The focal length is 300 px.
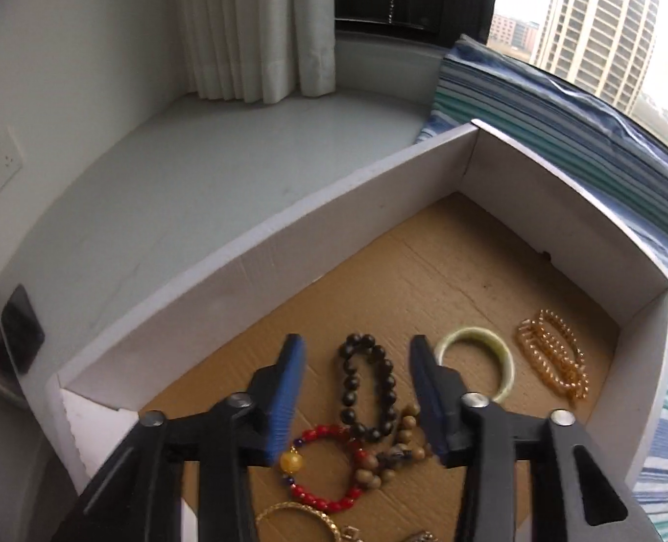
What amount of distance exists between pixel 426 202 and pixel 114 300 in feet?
1.246

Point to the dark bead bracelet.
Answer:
(367,387)

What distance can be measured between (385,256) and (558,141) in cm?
41.6

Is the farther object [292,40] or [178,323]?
[292,40]

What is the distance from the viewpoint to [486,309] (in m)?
0.259

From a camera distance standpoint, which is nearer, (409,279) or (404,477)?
(404,477)

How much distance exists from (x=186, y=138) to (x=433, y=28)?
0.548 metres

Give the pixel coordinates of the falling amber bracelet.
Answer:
(553, 358)

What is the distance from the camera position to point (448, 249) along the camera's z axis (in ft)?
0.984

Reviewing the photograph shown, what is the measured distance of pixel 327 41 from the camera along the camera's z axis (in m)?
0.445

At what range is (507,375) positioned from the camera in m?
0.212

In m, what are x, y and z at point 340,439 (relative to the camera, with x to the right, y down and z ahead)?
(0.003, 0.125, 0.201)

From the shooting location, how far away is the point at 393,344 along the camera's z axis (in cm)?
24.4

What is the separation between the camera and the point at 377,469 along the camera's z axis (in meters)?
0.179

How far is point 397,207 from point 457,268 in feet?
0.282

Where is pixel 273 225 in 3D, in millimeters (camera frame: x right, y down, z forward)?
(-40, -30, 196)

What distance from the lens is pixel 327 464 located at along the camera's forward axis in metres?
0.189

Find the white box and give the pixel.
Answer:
[646, 255]

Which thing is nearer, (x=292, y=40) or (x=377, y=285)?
(x=377, y=285)

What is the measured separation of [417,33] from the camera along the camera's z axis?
479 millimetres
